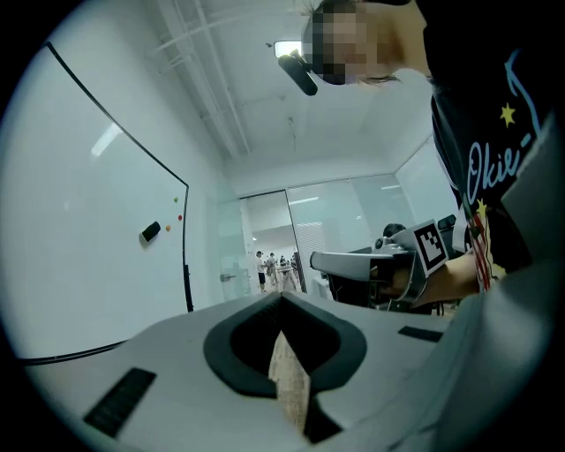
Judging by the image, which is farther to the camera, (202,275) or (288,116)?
(288,116)

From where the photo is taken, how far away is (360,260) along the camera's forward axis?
13.5 cm

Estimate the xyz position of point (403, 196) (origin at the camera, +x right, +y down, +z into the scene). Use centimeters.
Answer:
(249.6, -61.6, 218.9)

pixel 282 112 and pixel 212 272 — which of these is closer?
pixel 212 272

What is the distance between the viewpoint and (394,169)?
226.8cm

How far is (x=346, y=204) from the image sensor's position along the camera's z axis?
85.74 inches

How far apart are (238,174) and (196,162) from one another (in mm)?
957

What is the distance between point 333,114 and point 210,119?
2.19m

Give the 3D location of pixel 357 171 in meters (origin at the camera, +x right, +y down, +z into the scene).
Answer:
(1.441, -1.058, 2.296)

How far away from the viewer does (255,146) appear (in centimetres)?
248.7

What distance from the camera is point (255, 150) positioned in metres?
2.50

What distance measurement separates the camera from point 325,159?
237.3cm

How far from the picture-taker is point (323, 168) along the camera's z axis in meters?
2.33

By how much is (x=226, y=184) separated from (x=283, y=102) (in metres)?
1.63

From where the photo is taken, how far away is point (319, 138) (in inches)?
98.71

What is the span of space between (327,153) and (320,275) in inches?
90.18

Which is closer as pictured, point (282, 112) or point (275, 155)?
point (282, 112)
